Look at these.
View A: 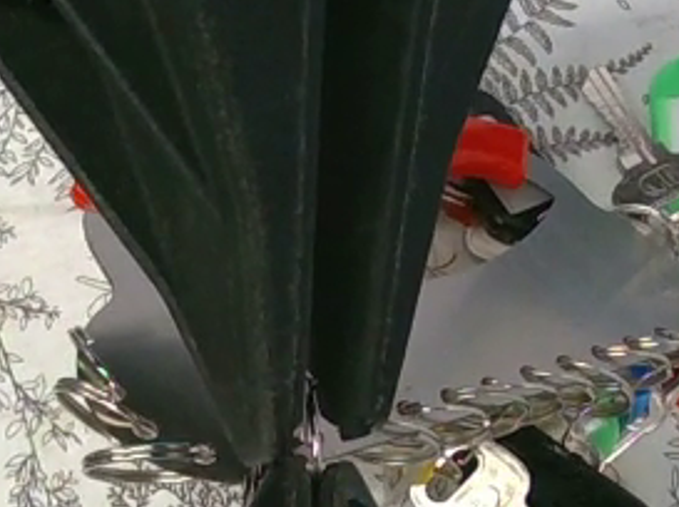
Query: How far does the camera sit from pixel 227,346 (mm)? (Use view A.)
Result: About 126 millimeters
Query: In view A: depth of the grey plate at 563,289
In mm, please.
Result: About 204 millimeters
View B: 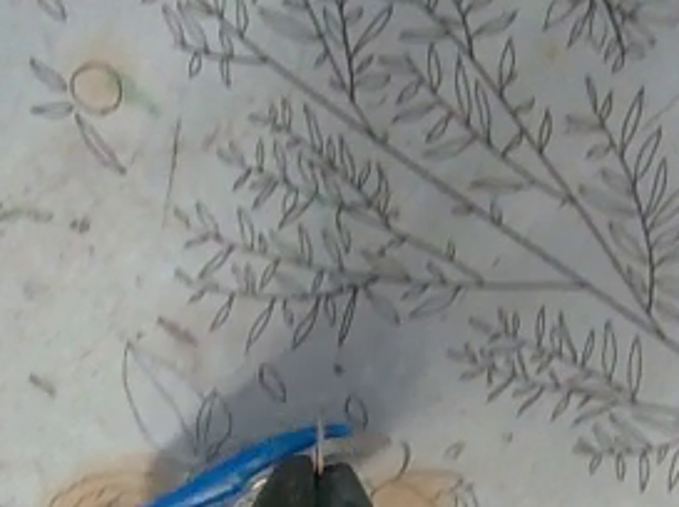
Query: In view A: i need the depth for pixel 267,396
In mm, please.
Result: About 125 millimeters
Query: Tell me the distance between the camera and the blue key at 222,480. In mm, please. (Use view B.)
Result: About 172 millimeters
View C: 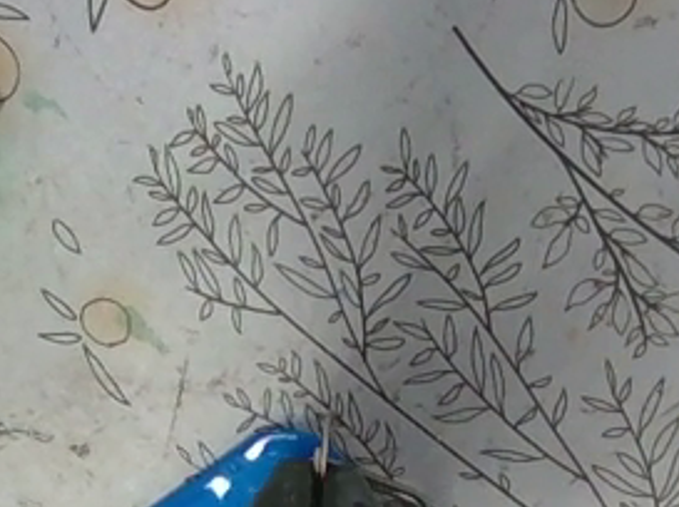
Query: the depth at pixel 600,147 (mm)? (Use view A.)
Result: About 254 millimeters
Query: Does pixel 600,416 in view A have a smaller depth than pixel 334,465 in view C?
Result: No
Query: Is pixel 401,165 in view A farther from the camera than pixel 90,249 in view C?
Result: No
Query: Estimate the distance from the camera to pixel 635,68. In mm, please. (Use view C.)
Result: About 133 millimeters
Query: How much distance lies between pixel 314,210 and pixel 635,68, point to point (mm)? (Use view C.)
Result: About 48 millimeters
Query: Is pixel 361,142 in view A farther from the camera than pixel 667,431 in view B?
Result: No
